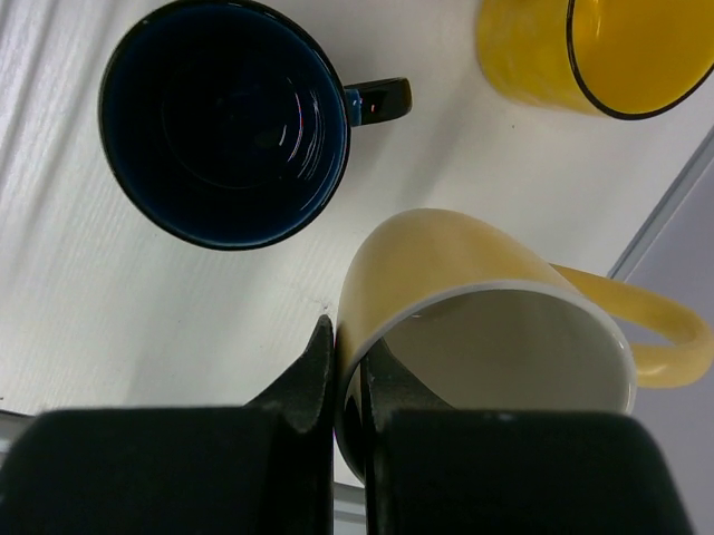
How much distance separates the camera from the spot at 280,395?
~85 millimetres.

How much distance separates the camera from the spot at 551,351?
~146 millimetres.

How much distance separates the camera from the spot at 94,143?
~222 millimetres.

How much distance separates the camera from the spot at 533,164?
~288 millimetres.

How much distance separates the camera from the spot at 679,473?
~313 millimetres.

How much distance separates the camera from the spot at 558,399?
~141 millimetres.

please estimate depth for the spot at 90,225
~236 millimetres.

